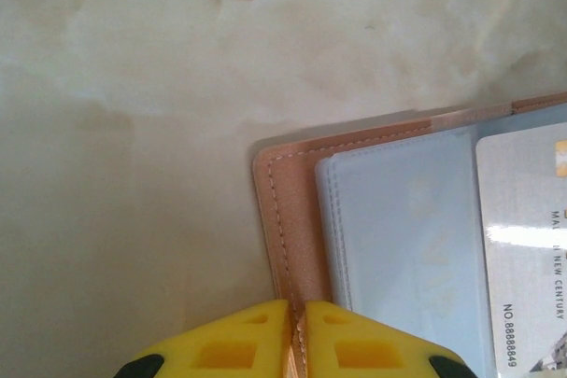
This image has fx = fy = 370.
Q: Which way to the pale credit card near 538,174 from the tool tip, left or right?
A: right
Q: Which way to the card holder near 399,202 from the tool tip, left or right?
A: right
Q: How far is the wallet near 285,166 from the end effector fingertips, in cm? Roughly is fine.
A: 4
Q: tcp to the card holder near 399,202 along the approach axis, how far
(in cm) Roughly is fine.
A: 2
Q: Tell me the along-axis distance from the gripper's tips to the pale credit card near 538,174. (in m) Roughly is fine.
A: 0.03
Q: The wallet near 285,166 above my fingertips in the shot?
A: yes
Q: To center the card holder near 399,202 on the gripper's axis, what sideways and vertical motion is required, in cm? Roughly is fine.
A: right 3; up 2
